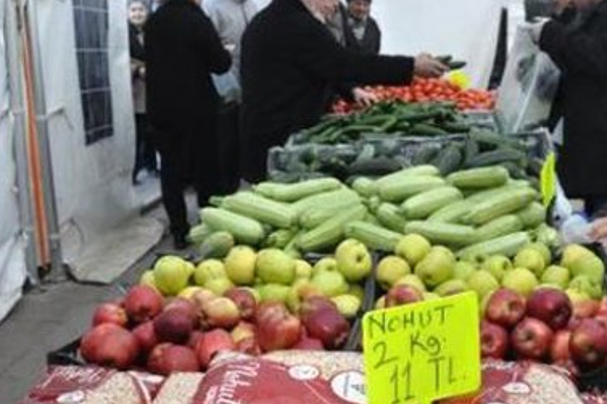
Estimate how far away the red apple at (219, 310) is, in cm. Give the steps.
Edges: (202, 312), (240, 312)
Actual size ≈ 9.1 cm
Size in the image = 240 − 202 = 38 px
Focal length ≈ 870 px
Distance = focal length × actual size / size in the image = 870 × 9.1 / 38 = 208.3 cm
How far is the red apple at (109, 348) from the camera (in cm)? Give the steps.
Edges: (79, 347), (139, 347)
Actual size ≈ 13.2 cm
Size in the image = 139 − 79 = 60 px
Distance = focal length × actual size / size in the image = 870 × 13.2 / 60 = 191.4 cm
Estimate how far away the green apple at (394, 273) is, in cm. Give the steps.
Edges: (375, 279), (405, 260)
Actual size ≈ 10.0 cm
Size in the image = √((405 − 375)² + (279 − 260)²) = 36 px
Distance = focal length × actual size / size in the image = 870 × 10.0 / 36 = 241.7 cm
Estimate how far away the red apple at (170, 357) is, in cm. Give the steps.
Edges: (146, 363), (198, 357)
Actual size ≈ 11.2 cm
Size in the image = √((198 − 146)² + (363 − 357)²) = 52 px
Distance = focal length × actual size / size in the image = 870 × 11.2 / 52 = 187.4 cm
